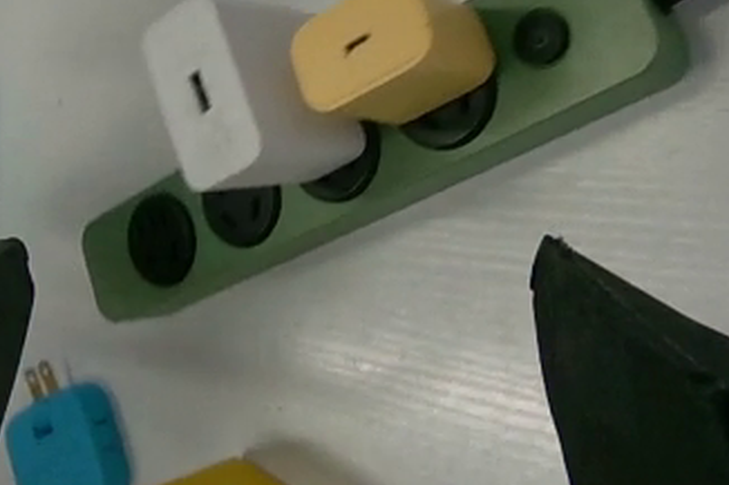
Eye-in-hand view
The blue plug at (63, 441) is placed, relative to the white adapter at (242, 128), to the left in this shot.
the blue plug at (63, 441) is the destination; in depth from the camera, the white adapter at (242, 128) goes farther
